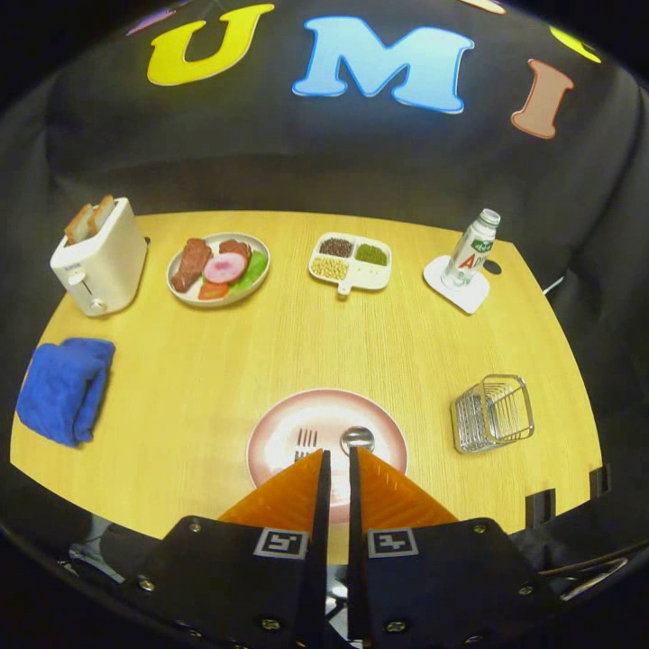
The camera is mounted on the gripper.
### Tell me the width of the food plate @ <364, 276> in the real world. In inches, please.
Maybe 6.1 inches.

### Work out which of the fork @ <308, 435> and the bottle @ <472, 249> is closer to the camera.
It looks like the fork is nearer.

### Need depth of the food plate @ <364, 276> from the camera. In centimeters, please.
That's 53.2 centimeters.

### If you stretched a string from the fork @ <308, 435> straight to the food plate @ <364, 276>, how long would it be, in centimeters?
Around 33.7 centimeters, point to point.

